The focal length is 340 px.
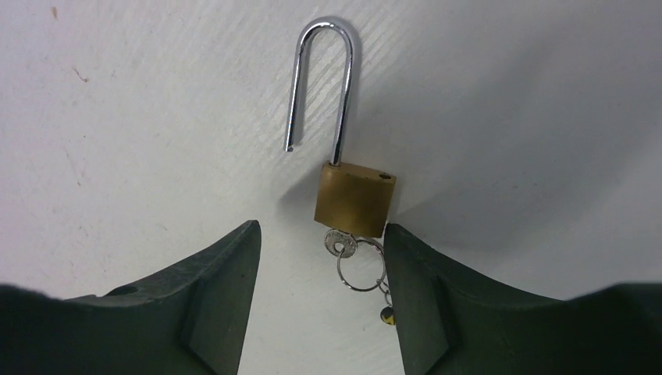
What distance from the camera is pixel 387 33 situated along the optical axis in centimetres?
12.0

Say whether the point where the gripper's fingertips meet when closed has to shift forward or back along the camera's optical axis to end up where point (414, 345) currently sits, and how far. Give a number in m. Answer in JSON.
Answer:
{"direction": "back", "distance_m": 0.051}

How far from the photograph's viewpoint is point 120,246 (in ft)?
0.687

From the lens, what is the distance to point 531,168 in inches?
4.90

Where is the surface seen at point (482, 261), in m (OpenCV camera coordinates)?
(0.066, 0.032, 0.144)

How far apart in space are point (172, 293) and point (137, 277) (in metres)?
0.177

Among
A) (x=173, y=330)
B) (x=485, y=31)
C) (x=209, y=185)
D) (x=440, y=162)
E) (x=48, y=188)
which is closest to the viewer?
(x=173, y=330)

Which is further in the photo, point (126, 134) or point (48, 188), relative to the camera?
point (48, 188)

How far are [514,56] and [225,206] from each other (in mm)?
140

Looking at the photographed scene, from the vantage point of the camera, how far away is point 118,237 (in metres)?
0.207

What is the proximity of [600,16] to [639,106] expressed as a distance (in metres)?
0.032

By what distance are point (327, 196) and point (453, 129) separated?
5.6 cm

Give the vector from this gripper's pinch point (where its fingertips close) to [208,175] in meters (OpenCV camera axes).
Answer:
(-0.056, -0.024, 0.019)

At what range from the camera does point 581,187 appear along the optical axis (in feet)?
0.400

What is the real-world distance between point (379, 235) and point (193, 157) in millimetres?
97

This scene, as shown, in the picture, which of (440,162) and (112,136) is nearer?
(440,162)

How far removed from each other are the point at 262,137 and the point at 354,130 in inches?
1.65

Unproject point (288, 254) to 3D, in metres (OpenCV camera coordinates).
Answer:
(-0.020, 0.034, 0.173)

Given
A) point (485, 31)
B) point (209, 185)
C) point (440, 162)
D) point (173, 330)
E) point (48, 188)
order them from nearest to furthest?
1. point (173, 330)
2. point (485, 31)
3. point (440, 162)
4. point (209, 185)
5. point (48, 188)

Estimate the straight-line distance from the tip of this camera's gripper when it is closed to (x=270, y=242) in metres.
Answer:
0.038

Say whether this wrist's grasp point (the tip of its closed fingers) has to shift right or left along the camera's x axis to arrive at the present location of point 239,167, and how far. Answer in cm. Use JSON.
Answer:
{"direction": "left", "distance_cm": 3.9}

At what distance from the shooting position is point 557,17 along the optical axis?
0.344 feet

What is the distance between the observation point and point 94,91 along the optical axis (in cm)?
16.7

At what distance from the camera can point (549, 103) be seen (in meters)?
0.115

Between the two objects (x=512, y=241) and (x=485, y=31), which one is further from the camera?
(x=512, y=241)

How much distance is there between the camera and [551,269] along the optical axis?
13.7cm

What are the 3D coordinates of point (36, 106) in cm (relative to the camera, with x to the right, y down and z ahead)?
(-15.9, -4.4, 18.3)
